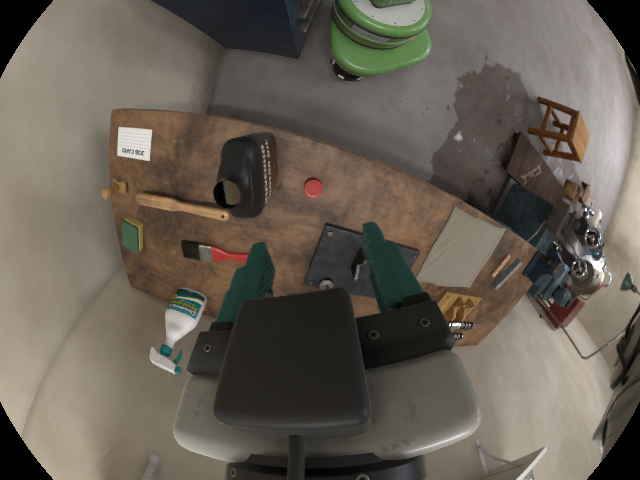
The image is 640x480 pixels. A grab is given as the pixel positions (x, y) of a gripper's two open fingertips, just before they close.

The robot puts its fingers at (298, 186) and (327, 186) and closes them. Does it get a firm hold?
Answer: Yes

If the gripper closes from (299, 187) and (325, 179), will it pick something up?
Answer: Yes

